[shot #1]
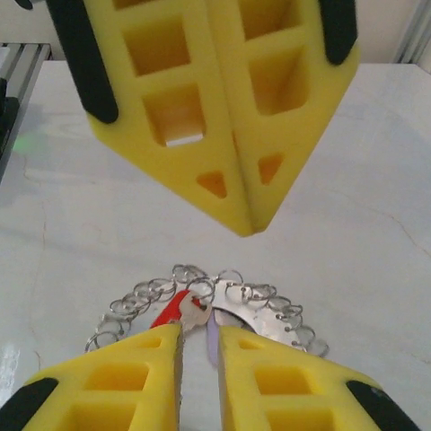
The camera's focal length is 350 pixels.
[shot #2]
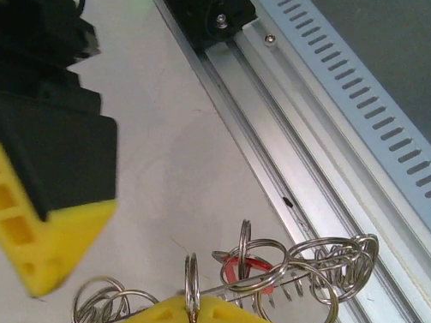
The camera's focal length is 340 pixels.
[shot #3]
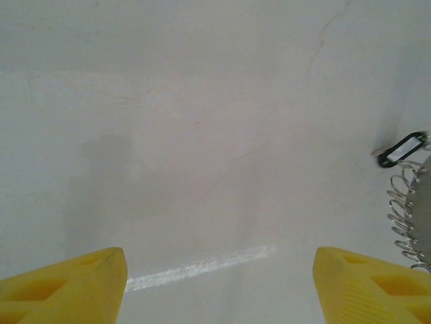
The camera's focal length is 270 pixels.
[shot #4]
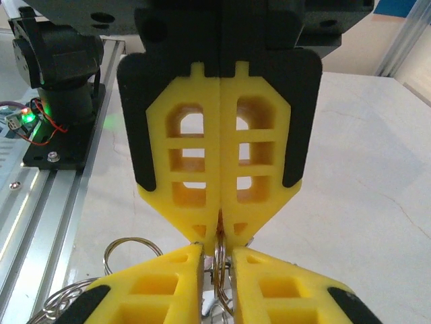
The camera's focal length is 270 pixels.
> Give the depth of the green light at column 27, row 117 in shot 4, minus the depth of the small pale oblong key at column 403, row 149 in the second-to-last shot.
72 millimeters
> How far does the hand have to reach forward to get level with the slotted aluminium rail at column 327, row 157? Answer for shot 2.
189 millimeters
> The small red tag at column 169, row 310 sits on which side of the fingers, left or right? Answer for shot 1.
left
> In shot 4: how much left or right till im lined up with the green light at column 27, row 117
249 millimeters left
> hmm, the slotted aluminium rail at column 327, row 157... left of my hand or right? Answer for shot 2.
right
